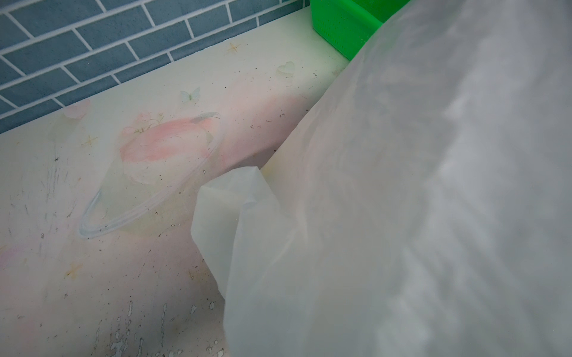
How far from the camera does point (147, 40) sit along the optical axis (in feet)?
1.33

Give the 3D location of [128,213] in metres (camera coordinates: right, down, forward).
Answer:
(-0.226, 0.027, 0.302)

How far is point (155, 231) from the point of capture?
28.8cm

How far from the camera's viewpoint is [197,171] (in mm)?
321

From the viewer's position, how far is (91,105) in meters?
0.40

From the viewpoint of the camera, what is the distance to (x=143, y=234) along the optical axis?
0.944ft

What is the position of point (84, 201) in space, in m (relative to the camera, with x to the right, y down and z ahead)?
(-0.305, 0.010, 0.315)

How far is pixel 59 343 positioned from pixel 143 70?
0.47m

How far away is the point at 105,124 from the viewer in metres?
0.37

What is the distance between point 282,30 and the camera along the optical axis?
444mm

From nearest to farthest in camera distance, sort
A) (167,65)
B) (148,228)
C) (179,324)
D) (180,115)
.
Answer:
(179,324) → (148,228) → (180,115) → (167,65)

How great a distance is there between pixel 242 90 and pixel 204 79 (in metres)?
0.09

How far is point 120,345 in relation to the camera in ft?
0.78

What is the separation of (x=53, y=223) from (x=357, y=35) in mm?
558

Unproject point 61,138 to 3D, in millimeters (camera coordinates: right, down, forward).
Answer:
(-401, -98, 369)

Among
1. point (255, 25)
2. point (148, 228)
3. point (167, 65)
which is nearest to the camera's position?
point (148, 228)

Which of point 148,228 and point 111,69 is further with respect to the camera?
point 111,69

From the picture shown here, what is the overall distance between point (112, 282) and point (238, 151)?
0.24 metres

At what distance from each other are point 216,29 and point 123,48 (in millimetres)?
191

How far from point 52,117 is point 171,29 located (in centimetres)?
28.3

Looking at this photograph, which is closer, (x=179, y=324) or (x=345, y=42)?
(x=179, y=324)

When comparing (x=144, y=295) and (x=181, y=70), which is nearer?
(x=144, y=295)

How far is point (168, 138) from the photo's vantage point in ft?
1.15
